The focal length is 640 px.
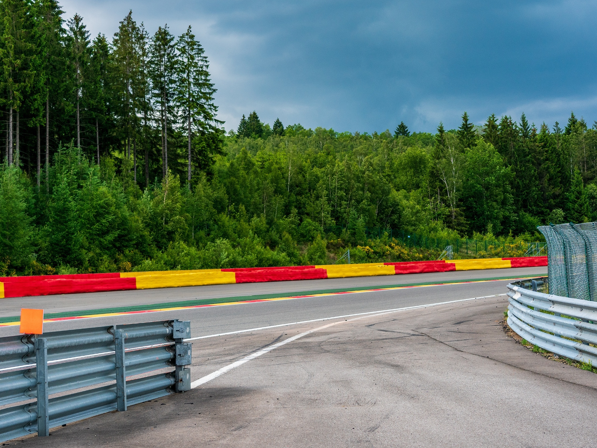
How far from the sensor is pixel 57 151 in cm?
5805

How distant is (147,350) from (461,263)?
1530 inches

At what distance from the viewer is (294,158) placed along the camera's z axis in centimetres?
7801

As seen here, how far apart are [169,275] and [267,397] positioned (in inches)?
769

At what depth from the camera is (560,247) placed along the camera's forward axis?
13871 millimetres

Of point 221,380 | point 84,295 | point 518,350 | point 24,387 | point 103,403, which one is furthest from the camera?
point 84,295

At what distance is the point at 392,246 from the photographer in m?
60.5

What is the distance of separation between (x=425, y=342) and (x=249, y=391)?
5.68m

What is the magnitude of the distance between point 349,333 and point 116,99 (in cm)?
5810

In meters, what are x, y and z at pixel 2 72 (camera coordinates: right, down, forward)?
(-24.99, -12.75, 51.78)

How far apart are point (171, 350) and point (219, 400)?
2.88ft

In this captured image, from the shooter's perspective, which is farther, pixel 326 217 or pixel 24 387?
pixel 326 217

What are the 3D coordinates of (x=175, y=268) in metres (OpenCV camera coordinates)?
(-7.72, 2.77, 39.74)

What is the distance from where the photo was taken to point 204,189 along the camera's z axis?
57.2 m

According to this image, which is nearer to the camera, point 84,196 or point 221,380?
point 221,380

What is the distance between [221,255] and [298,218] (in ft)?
85.7

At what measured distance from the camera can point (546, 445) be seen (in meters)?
5.85

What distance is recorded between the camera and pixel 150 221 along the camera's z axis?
1772 inches

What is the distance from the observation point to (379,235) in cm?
6363

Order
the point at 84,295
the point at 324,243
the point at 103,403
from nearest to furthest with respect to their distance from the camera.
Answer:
the point at 103,403, the point at 84,295, the point at 324,243

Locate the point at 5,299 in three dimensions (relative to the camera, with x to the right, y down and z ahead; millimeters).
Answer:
(-9798, 2517, 20919)

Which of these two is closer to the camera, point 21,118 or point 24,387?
point 24,387

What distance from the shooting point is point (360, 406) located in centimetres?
739
